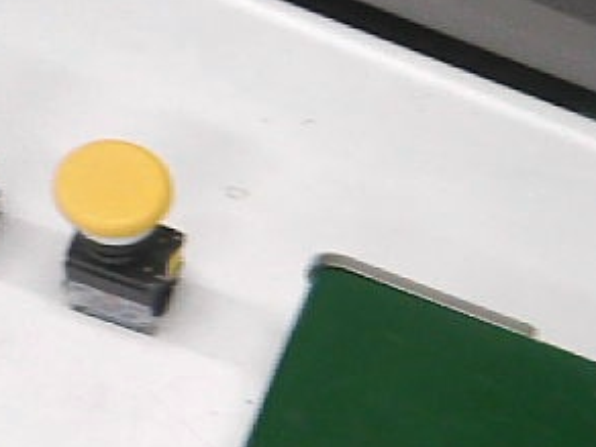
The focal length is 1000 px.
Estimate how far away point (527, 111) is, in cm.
48.8
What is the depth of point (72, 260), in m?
0.361
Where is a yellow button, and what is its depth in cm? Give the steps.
Location: (111, 186)
Opposite edges: (54, 189), (170, 189)
Span in the image = 170 - 54 = 116 px
Physical span ~ 3.7 cm
Depth = focal length * physical span / span in the image = 1000 * 3.7 / 116 = 31.9 cm
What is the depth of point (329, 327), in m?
0.331
